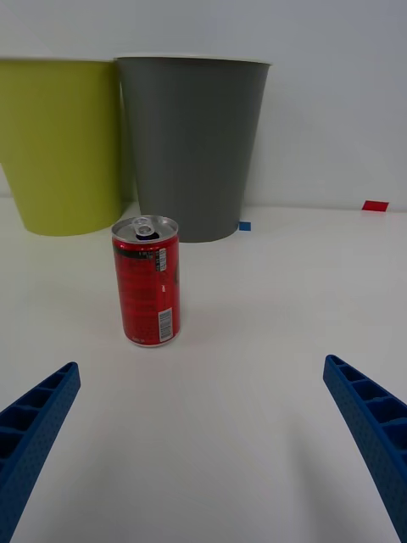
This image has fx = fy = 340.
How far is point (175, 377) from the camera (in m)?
0.263
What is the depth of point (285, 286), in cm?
38.5
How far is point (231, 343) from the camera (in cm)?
30.0
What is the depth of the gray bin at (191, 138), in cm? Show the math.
Real size ≈ 22.5 cm
Opposite edges: (190, 241), (193, 57)
Size in the image = √((193 − 190)² + (241 − 57)²) = 184 px
Depth = focal length × real size / size in the image = 340 × 22.5 / 184 = 41.6 cm
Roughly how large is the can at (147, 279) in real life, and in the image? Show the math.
Real size ≈ 11.1 cm
Opposite edges: (144, 215), (152, 346)
Size in the image = √((152 − 144)² + (346 − 215)²) = 131 px
